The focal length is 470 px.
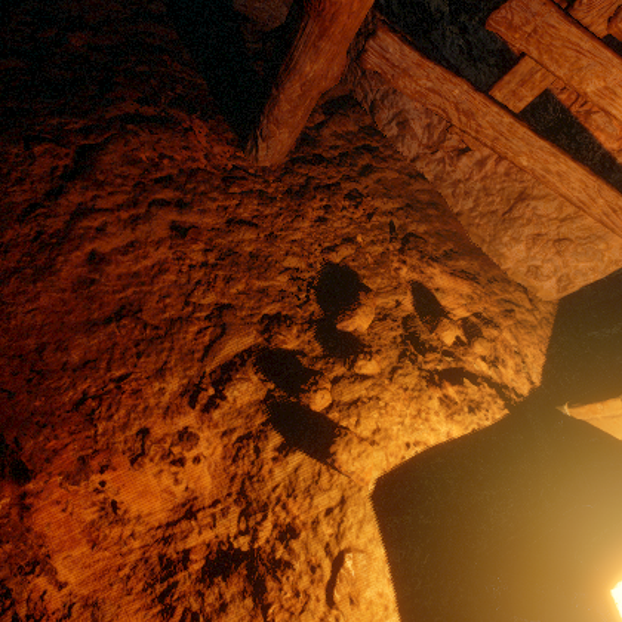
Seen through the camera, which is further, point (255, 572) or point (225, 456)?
point (225, 456)

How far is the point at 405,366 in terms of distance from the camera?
2994 mm

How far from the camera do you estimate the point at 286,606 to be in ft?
7.55

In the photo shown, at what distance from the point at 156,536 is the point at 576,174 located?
3.12 metres

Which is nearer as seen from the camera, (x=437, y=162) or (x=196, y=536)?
(x=196, y=536)

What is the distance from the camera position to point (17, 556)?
2046 millimetres

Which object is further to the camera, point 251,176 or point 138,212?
point 251,176

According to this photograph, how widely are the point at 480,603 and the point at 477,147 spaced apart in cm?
276

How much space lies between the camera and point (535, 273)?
3.66m

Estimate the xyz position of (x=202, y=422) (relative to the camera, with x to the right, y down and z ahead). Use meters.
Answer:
(-0.59, 0.61, 2.55)

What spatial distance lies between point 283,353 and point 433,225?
1.69 m

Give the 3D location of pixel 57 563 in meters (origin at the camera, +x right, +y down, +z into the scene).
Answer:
(-1.13, 1.12, 2.08)

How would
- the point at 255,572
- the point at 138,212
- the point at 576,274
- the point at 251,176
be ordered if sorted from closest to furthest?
the point at 255,572
the point at 138,212
the point at 251,176
the point at 576,274

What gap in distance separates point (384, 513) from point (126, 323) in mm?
1746

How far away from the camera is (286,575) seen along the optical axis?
7.66 ft

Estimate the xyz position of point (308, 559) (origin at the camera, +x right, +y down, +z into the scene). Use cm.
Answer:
(-1, 126, 237)

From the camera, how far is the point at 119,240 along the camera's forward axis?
2.66m

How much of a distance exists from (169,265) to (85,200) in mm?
549

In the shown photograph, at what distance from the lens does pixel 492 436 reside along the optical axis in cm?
304

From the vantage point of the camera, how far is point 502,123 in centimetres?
277

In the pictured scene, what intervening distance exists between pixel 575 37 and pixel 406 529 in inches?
104

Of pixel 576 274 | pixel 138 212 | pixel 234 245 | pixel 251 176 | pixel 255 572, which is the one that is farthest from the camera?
pixel 576 274

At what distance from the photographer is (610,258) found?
11.2ft
